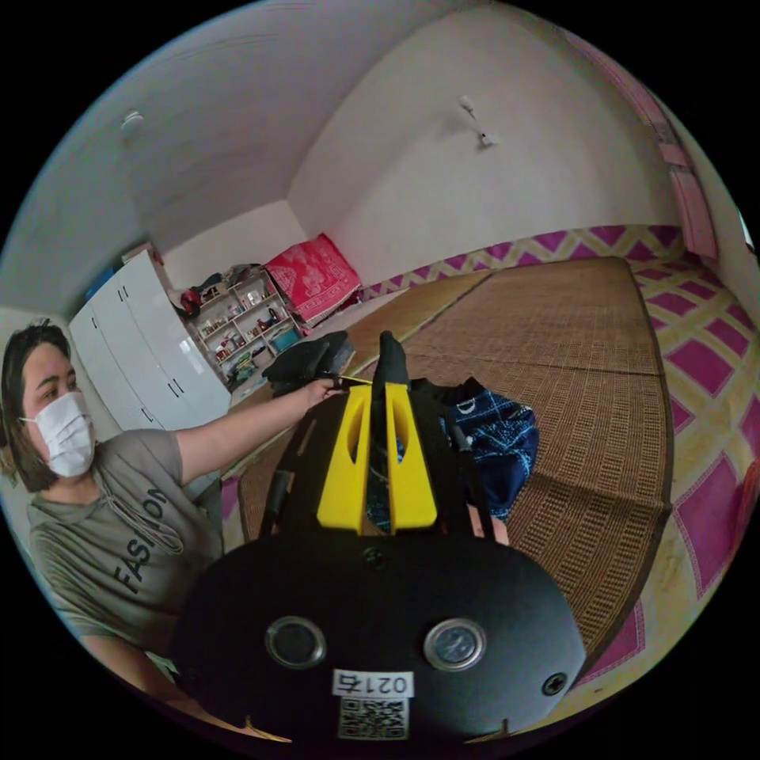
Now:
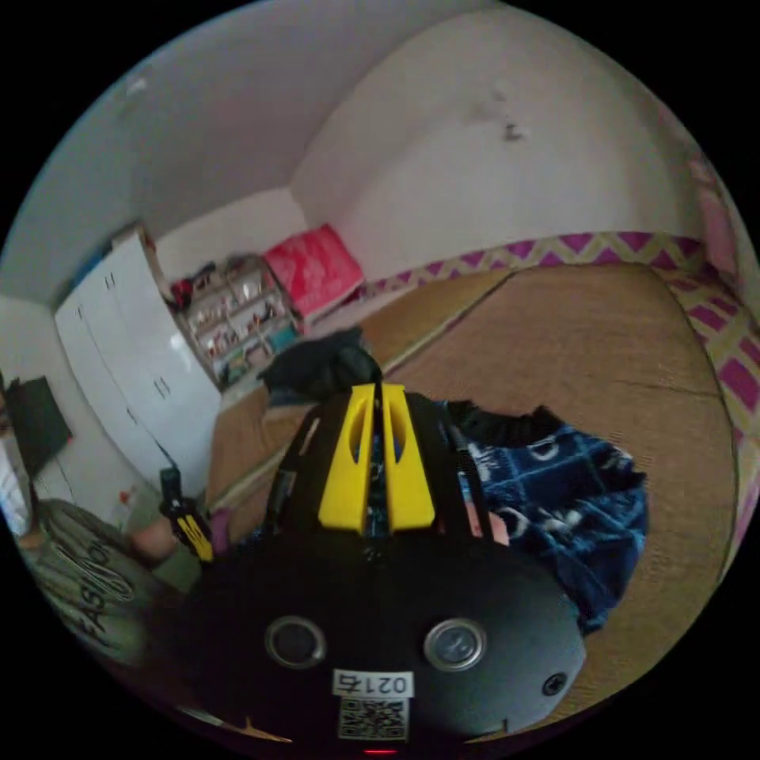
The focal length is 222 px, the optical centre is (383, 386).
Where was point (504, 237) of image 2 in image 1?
[483, 240]
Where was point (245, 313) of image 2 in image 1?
[250, 318]
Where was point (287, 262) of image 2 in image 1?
[288, 271]
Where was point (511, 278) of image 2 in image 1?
[489, 279]
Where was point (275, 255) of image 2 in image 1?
[276, 264]
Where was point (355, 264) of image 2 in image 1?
[351, 270]
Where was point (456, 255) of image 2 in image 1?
[441, 259]
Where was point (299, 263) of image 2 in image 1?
[299, 271]
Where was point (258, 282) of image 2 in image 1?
[261, 290]
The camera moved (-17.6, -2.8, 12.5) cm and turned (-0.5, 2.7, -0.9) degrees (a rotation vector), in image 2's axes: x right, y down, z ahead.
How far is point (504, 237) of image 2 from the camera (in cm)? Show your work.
Match in image 1: (483, 240)
Lens distortion: too large to triangulate
Depth ≈ 138.7 cm
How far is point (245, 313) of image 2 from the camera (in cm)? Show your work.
Match in image 1: (250, 318)
Lens distortion: too large to triangulate
Depth ≈ 278.1 cm
